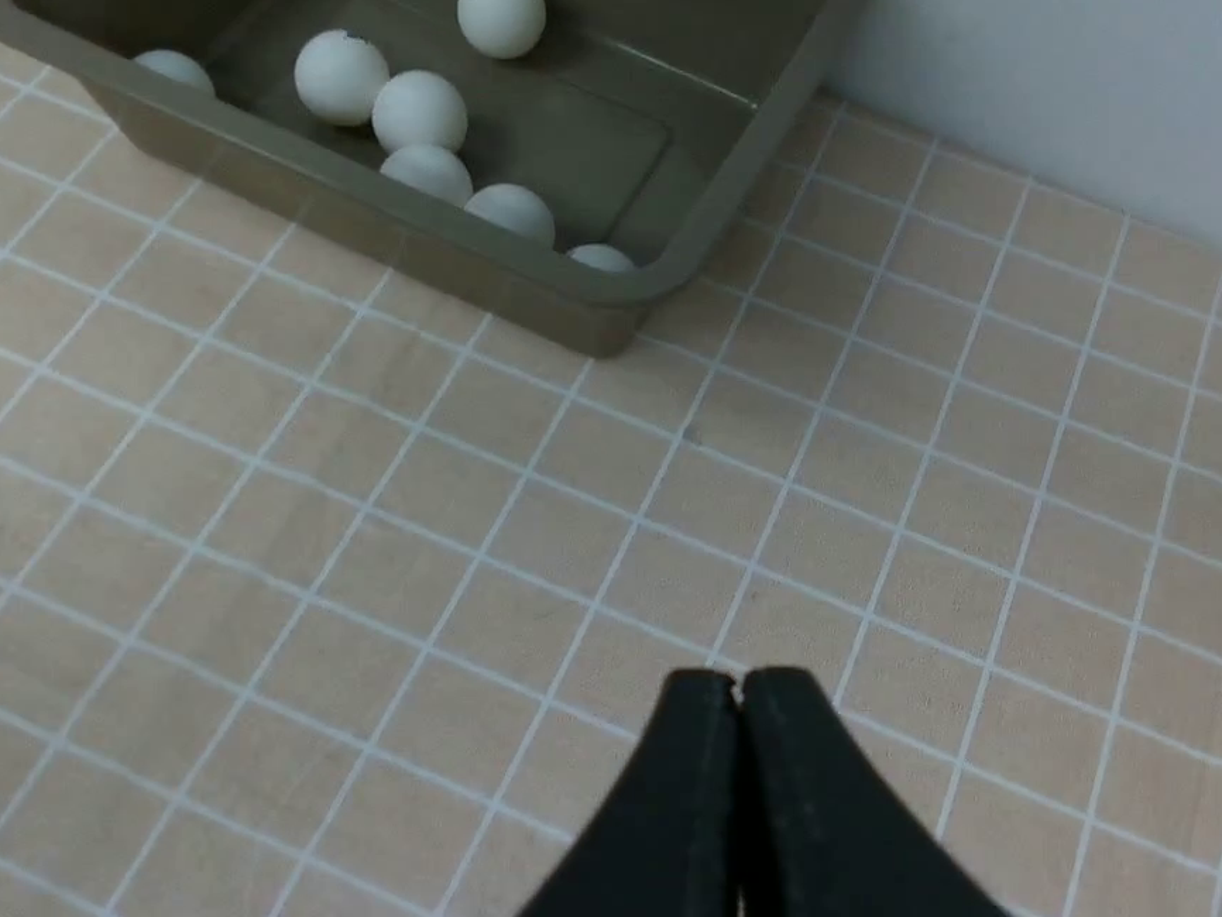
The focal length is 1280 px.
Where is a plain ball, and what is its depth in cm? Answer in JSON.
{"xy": [421, 110], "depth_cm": 55.2}
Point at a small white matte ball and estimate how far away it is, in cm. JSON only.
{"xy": [528, 209], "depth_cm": 53.0}
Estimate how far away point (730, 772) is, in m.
0.096
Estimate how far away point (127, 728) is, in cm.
43.9
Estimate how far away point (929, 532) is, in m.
0.506
